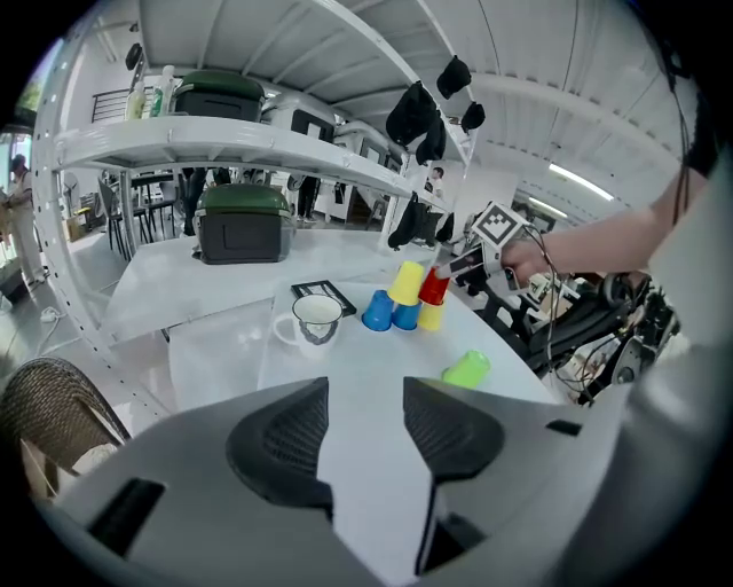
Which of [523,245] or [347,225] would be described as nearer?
[523,245]

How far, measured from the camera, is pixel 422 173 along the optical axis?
4.932ft

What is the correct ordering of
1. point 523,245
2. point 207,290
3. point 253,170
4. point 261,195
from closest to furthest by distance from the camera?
point 523,245, point 207,290, point 261,195, point 253,170

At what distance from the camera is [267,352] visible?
0.27 m

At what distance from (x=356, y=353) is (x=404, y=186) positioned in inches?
27.86

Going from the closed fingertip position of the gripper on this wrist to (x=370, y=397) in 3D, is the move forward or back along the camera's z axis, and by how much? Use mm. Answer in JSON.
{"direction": "forward", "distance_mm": 138}

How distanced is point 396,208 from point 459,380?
1.79 meters

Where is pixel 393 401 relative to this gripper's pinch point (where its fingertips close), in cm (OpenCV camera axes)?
(3.6, 12.0, 13.9)

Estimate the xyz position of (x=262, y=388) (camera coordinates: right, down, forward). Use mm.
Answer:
(-151, 139, 214)

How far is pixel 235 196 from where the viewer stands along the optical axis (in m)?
0.39

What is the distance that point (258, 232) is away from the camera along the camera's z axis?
46.8 cm

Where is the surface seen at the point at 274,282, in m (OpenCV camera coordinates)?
(-0.260, -0.031, 0.457)

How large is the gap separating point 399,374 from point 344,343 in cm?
12.1

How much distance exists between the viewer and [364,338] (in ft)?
1.17

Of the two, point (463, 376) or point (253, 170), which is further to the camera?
point (253, 170)

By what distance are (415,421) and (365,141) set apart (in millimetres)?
938

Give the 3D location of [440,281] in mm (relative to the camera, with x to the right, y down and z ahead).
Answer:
(165, -27, 363)

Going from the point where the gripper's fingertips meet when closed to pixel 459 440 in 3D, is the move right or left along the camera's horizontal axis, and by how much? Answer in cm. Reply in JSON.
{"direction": "right", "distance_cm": 3.0}

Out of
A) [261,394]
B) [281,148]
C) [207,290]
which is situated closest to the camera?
[261,394]

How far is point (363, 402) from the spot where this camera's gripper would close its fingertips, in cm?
17.1

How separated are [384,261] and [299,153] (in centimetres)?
62.2

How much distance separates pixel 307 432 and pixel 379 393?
0.21 metres

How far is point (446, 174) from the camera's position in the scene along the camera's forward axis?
13.189 feet

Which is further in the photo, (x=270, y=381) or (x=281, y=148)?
(x=281, y=148)

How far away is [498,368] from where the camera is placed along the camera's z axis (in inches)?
13.57

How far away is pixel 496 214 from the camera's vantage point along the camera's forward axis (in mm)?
237

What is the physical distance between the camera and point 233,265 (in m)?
0.47
